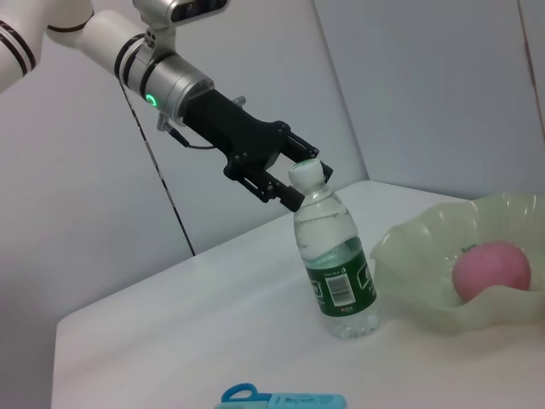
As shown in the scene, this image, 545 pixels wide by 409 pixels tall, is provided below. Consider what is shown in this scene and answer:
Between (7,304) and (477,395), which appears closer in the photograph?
(477,395)

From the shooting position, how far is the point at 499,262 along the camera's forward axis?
1.494 ft

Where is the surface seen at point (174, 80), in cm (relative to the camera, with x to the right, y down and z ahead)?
(-10.0, -12.1, 49.9)

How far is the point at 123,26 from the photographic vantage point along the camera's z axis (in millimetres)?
516

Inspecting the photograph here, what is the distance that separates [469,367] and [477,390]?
2.8cm

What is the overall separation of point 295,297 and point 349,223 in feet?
0.588

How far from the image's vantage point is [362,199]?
0.896m

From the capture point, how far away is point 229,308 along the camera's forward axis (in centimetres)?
66.7

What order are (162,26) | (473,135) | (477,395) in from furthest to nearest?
1. (473,135)
2. (162,26)
3. (477,395)

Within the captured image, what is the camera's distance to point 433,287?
54.1 centimetres

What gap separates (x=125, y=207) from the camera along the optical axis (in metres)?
0.866

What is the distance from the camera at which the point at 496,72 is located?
24.04 inches

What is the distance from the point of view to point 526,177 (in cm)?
63.7

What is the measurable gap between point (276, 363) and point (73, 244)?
475 mm

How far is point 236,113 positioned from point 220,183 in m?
0.424

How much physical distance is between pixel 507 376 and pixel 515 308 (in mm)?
55

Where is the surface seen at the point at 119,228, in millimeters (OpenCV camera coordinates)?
(-266, 38, 869)

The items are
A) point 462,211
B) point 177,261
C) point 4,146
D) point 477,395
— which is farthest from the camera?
point 177,261

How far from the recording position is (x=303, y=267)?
71.2cm

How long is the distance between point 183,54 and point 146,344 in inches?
18.34

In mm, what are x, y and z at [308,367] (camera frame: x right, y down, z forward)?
(29, 154, 491)

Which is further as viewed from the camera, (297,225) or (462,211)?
(462,211)
